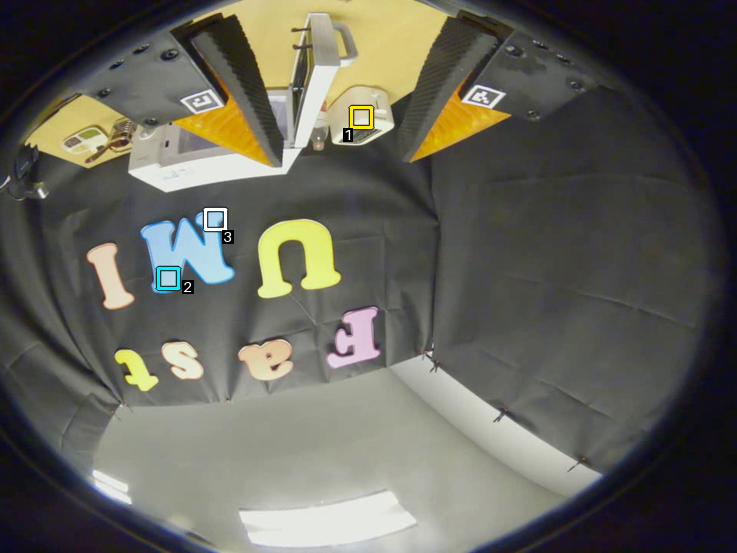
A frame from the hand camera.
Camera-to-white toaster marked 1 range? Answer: The depth is 55.1 cm.
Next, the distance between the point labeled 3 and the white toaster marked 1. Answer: Around 65.0 cm.
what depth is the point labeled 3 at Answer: 76.0 cm or so.
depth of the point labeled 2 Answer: 72.6 cm from the camera.
